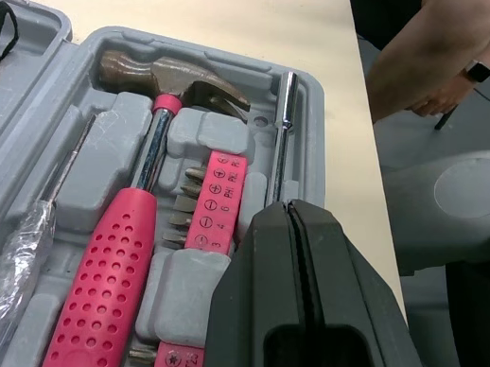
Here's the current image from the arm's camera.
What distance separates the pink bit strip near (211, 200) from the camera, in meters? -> 0.140 m
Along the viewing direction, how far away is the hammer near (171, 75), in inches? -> 6.8 in
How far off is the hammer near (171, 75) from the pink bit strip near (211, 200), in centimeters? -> 7.0 cm
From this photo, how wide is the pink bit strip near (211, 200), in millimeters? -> 16 mm
